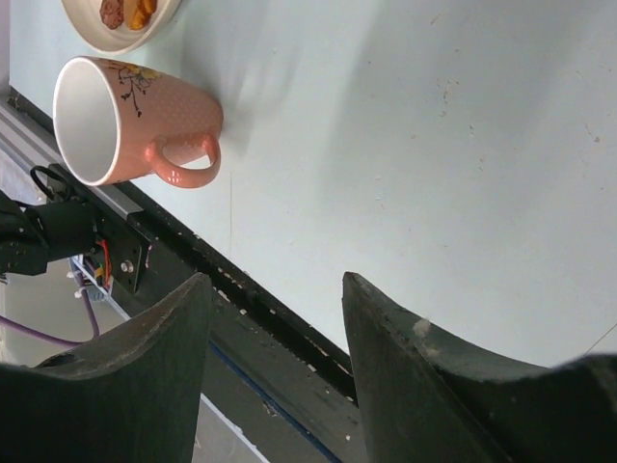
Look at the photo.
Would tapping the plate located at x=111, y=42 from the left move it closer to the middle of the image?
Yes
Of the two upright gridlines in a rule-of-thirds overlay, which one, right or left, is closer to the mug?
Left
